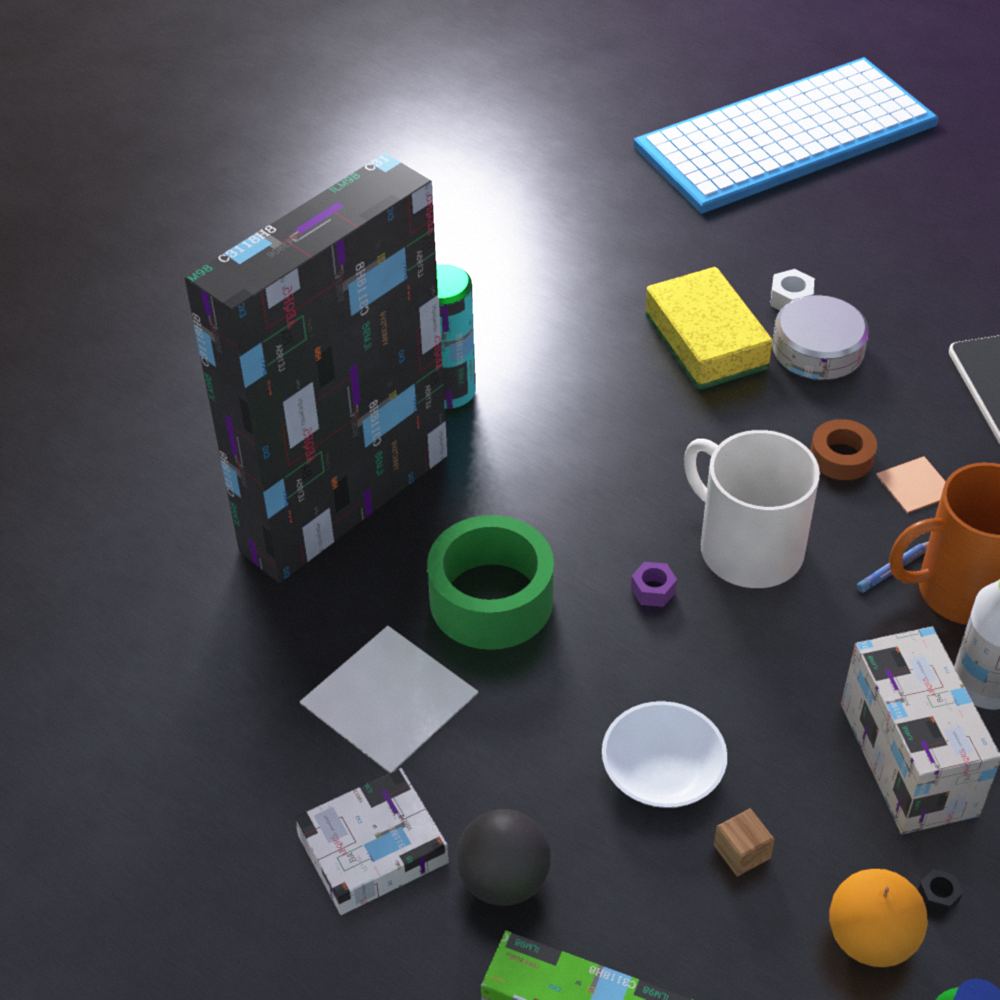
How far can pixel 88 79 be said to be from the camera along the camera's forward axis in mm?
1888

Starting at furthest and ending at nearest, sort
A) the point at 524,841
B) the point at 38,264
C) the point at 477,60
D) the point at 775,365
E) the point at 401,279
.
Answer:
the point at 477,60 → the point at 38,264 → the point at 775,365 → the point at 401,279 → the point at 524,841

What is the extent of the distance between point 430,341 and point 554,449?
0.179 m

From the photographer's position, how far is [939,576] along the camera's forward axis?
4.409ft

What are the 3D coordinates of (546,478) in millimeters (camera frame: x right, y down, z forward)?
(41, -19, 1474)

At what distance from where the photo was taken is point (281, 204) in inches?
68.28

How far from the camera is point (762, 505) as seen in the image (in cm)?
143.6

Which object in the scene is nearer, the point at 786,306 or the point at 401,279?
the point at 401,279

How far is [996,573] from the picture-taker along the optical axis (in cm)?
131.2

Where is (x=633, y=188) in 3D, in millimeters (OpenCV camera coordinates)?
(138, -322, 1744)

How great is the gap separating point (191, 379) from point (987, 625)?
748mm

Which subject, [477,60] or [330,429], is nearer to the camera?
[330,429]

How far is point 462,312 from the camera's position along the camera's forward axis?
4.753 ft

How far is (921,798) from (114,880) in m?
0.581

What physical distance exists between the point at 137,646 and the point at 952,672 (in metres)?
0.634

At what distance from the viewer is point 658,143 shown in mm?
1767

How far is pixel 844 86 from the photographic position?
1830 mm
